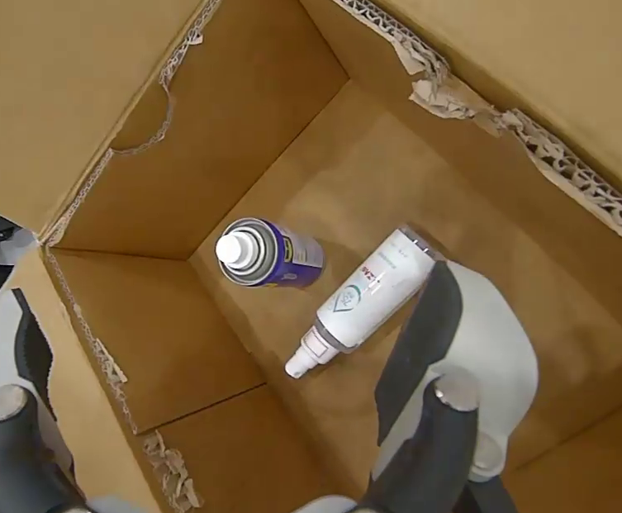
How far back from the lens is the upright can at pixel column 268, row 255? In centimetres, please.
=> 25.8 cm
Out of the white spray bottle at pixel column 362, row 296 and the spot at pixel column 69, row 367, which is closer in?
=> The spot at pixel column 69, row 367
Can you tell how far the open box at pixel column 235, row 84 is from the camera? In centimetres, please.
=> 26.0 cm
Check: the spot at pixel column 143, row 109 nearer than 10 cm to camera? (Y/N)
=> N
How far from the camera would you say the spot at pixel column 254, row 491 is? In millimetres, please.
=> 248 mm
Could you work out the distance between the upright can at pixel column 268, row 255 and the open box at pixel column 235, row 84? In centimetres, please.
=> 11.8 cm
